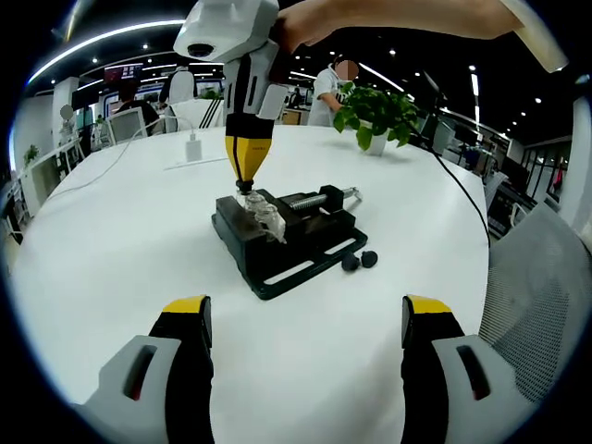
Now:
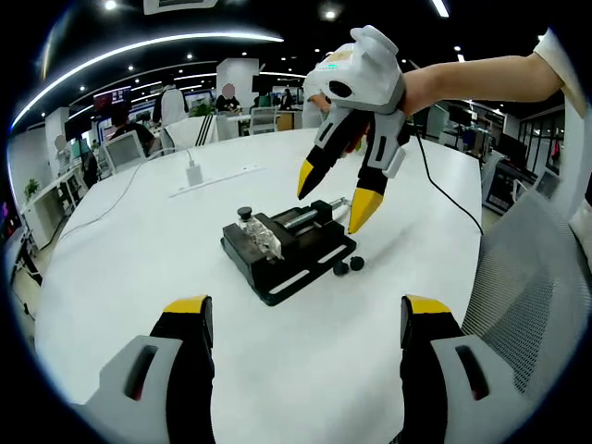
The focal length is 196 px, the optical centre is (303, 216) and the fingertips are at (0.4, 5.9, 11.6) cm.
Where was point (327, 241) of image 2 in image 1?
[336, 230]
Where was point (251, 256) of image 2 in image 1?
[246, 234]
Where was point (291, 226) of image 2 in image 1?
[298, 207]
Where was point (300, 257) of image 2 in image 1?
[304, 244]
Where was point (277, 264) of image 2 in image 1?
[276, 247]
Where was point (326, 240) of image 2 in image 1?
[336, 227]
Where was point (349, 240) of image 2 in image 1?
[359, 234]
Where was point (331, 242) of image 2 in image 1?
[340, 233]
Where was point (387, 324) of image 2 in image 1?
[390, 324]
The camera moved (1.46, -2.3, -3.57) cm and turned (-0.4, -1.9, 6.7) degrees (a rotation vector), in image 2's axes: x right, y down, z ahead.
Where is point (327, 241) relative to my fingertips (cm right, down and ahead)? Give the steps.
Match in image 1: (336, 230)
Lens distortion: small
Corrected for the turn = (336, 230) rotated by (0.4, 1.9, -6.7) degrees = (344, 224)
Shift in x = 344 - 327 = 17 px
Pixels from centre = 344 - 303 = 41 px
Depth = (focal length * move right - pixels from centre * move ahead) / shift = (196 * 1.46 - 41 * (-3.57)) / 17 = (286.16 - (-146.37)) / 17 = 432.53 / 17 = 25.4 cm
Right of the camera = (x - centre x) * depth / focal length = (327 - 303) * 25.4 / 196 = 3.1 cm
Down from the camera = (y - centre y) * depth / focal length = (241 - 216) * 25.4 / 196 = 3.2 cm
Offset = (right, down, depth) - fingertips = (3.1, 3.2, 25.4) - (0.4, 5.9, 11.6) = (2.7, -2.7, 13.8) cm
Between the fingers? no
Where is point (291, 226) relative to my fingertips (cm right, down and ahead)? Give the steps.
Match in image 1: (298, 207)
Lens distortion: small
Corrected for the turn = (298, 207) rotated by (0.4, 1.9, -6.7) degrees = (303, 206)
Shift in y = 206 - 226 = -20 px
Pixels from centre = 206 - 216 = -10 px
Depth = (focal length * move down - pixels from centre * move ahead) / shift = (196 * (-2.3) - (-10) * (-3.57)) / (-20) = (-450.8 - 35.7) / (-20) = -486.5 / (-20) = 24.3 cm
Right of the camera = (x - centre x) * depth / focal length = (291 - 303) * 24.3 / 196 = -1.5 cm
Down from the camera = (y - centre y) * depth / focal length = (226 - 216) * 24.3 / 196 = 1.2 cm
Offset = (right, down, depth) - fingertips = (-1.5, 1.2, 24.3) - (0.4, 5.9, 11.6) = (-1.9, -4.7, 12.7) cm
Between the fingers? no
